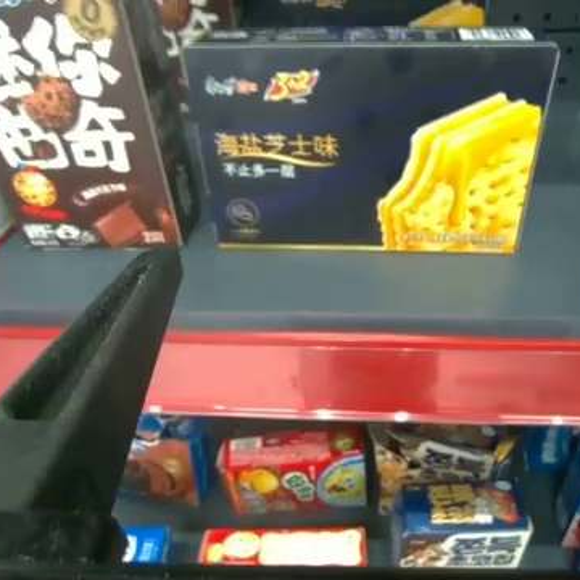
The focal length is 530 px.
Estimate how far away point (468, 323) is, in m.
0.24
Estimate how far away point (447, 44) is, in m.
0.22
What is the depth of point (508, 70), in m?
0.22
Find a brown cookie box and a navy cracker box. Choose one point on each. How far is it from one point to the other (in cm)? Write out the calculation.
Brown cookie box: pixel (45, 120), depth ≈ 23.8 cm
Navy cracker box: pixel (382, 153), depth ≈ 24.7 cm
Gap in the image plane ≈ 15.4 cm
Depth gap = 24.7 - 23.8 = 0.9 cm
Total distance = √(gap in the image plane² + depth gap²) = √(15.4² + 0.9²) = 15.4 cm
